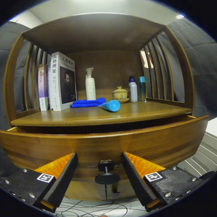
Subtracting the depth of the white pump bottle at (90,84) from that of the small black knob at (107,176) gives -32.2 centimeters.
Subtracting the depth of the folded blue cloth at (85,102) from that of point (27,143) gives -26.7 centimeters.
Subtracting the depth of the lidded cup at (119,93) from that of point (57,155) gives -28.7 centimeters.
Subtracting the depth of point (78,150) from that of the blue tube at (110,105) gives 13.2 centimeters.
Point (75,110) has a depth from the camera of 31.4 centimeters.
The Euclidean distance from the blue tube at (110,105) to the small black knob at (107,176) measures 19.8 centimeters.
